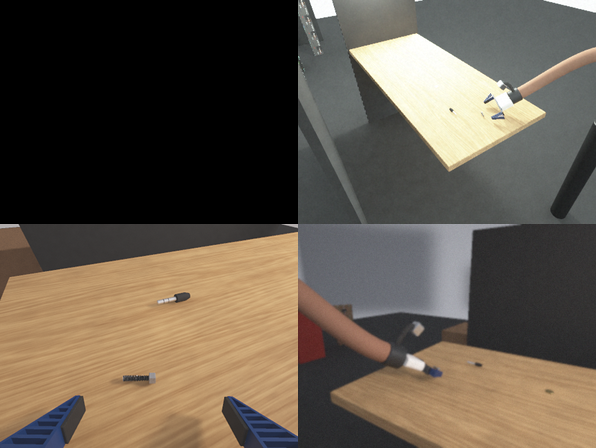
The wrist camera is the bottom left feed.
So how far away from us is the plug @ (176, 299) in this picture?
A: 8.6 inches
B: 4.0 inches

A

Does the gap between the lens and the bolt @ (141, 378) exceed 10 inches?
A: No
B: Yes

A

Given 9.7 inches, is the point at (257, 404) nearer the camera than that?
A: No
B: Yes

B

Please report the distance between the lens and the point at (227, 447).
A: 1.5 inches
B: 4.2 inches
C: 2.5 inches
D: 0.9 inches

B

